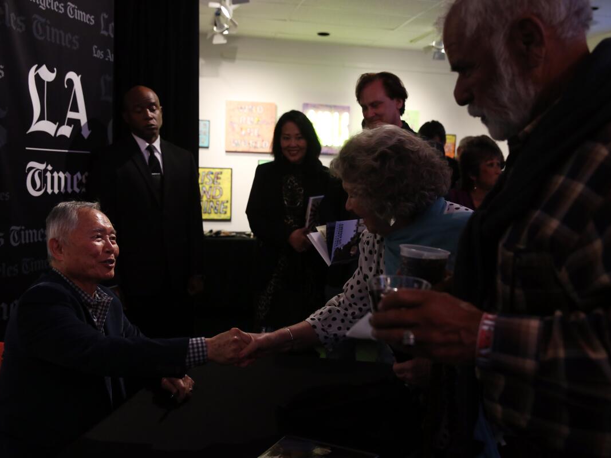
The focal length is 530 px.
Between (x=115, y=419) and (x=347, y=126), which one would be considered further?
(x=347, y=126)

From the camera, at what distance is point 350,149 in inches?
70.4

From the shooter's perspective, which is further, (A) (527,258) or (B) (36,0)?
(B) (36,0)

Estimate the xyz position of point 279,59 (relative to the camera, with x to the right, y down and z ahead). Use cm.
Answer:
(-38, -250, 777)

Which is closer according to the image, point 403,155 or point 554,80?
point 554,80

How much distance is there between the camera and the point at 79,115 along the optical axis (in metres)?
3.01

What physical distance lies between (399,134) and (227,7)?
448 cm

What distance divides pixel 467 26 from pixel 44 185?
95.5 inches

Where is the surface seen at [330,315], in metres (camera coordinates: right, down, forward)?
(0.09, 0.32, 1.95)

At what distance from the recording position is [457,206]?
1.87 meters

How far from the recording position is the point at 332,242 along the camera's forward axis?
2418mm

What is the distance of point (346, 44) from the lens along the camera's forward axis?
26.0ft

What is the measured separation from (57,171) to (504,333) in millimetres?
2663

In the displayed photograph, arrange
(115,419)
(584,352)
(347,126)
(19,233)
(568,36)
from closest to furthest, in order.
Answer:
1. (584,352)
2. (568,36)
3. (115,419)
4. (19,233)
5. (347,126)

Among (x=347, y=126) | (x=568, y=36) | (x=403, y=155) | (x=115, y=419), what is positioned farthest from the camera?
(x=347, y=126)

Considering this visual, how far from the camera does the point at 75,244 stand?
5.90ft

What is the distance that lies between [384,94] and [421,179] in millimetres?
1136

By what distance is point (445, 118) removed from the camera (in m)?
8.40

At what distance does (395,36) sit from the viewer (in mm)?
7465

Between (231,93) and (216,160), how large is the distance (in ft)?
3.25

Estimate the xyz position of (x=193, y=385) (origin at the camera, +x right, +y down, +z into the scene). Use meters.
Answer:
(-0.34, 0.48, 1.61)

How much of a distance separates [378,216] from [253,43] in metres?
6.52

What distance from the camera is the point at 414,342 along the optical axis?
2.83 feet
